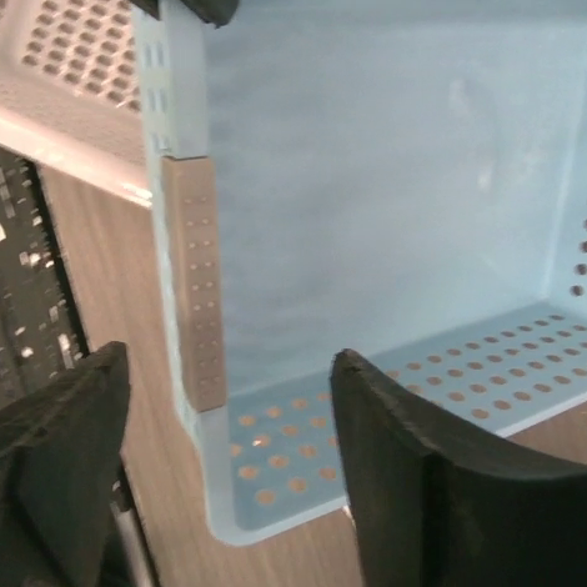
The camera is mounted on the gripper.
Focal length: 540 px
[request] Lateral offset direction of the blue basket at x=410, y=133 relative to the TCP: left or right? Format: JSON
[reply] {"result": "right"}
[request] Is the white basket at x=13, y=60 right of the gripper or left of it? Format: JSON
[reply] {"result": "left"}
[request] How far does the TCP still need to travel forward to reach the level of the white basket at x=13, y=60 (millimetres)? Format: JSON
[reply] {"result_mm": 270}
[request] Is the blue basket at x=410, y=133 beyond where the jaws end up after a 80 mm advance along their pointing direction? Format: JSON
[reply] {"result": true}
